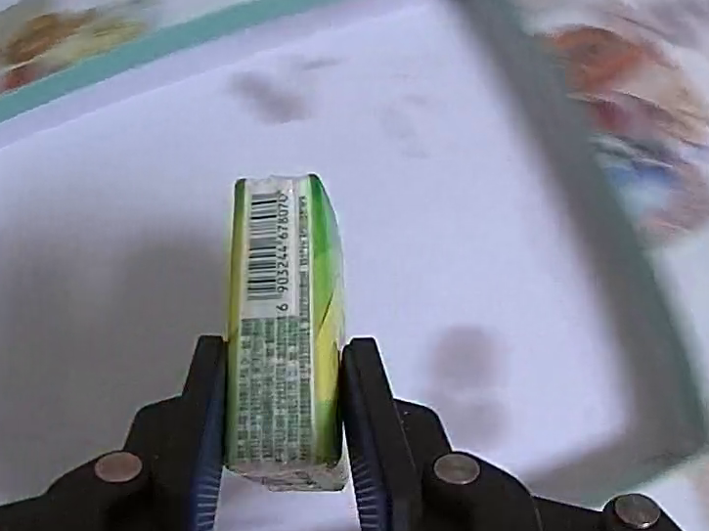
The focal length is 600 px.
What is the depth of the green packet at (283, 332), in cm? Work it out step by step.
Real span ≈ 2.3 cm
Endpoints: (226, 332), (344, 332)
Span in the image = 344 - 226 = 118 px
Distance from the camera = focal length * real span / span in the image = 600 * 2.3 / 118 = 11.7 cm
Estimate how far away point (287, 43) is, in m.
0.280
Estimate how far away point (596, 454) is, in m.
0.164
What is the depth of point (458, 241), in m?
0.213
